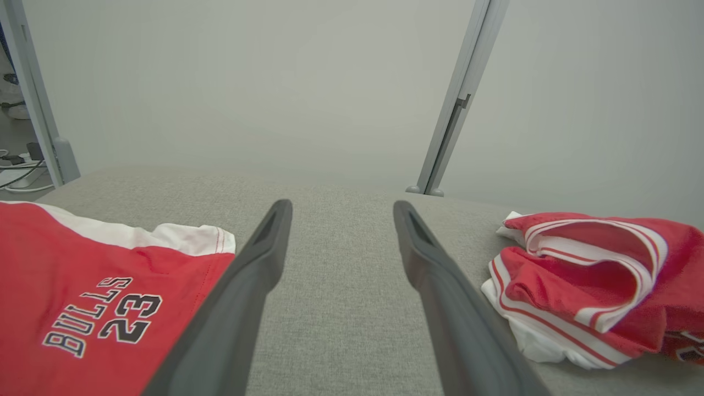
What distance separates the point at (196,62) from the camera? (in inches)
About 24.1 inches from the camera.
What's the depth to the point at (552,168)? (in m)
That's 0.736 metres.
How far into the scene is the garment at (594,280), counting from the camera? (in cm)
The depth is 21.5 centimetres.
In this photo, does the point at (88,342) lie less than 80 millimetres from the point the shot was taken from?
Nope.
